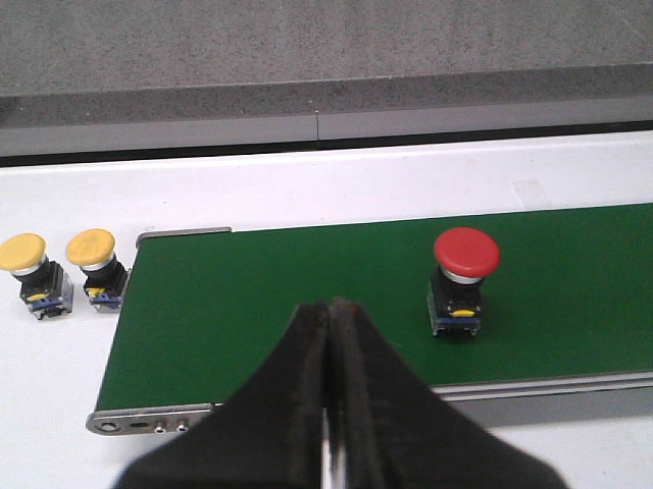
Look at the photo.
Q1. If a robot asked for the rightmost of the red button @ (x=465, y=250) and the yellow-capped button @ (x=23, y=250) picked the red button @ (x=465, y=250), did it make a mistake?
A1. no

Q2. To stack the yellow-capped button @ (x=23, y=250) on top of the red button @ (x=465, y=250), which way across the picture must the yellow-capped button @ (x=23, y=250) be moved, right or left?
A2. right

